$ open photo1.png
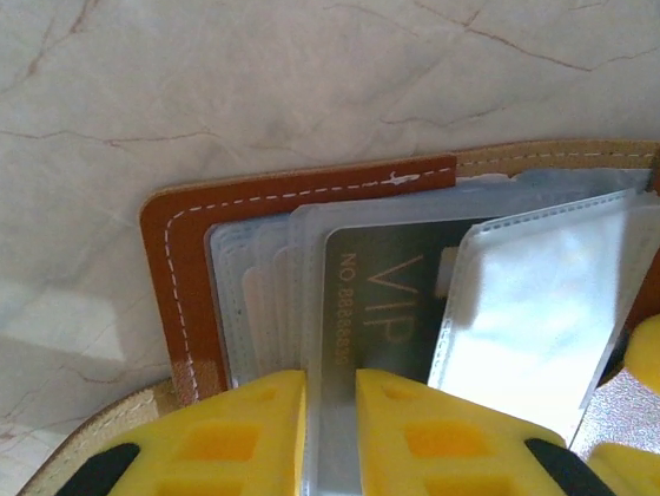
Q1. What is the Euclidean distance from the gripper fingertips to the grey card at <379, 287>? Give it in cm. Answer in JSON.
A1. {"result_cm": 2.7}

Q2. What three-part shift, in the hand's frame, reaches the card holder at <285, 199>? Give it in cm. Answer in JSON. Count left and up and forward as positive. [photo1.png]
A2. {"left_cm": 0.8, "up_cm": 4.0, "forward_cm": 0.6}

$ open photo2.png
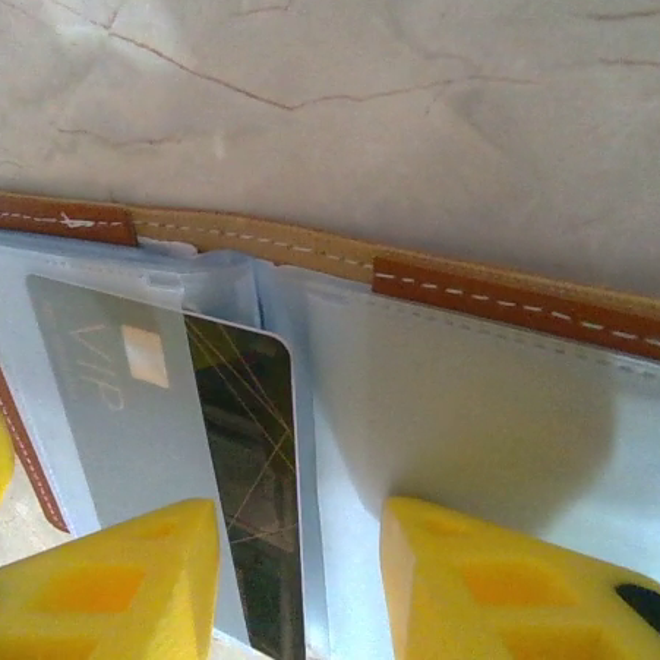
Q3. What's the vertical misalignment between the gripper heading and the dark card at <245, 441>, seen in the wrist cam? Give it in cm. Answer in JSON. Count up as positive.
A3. {"up_cm": 1.1}

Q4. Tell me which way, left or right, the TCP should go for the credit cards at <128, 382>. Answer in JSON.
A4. {"result": "left"}

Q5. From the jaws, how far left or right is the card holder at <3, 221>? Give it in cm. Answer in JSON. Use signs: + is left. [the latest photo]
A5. {"left_cm": 5.6}

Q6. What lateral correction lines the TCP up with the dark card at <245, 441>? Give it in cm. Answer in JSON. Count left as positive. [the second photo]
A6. {"left_cm": 0.9}

